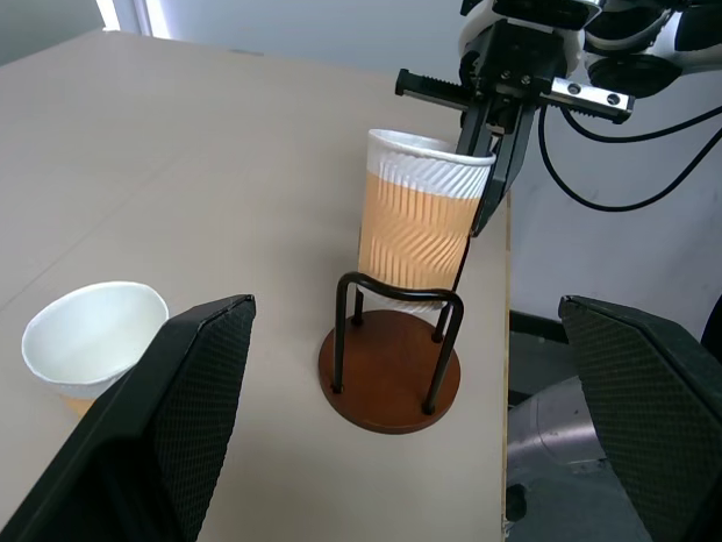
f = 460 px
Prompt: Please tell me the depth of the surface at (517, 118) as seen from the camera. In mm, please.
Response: 250 millimeters.

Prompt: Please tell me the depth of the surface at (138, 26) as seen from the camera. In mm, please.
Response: 930 millimeters.

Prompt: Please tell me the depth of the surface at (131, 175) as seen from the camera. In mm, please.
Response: 504 millimeters.

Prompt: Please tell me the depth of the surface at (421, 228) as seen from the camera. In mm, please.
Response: 236 millimeters.

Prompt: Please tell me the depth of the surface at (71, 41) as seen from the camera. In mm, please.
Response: 826 millimeters.

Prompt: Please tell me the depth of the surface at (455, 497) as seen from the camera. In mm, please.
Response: 282 millimeters.

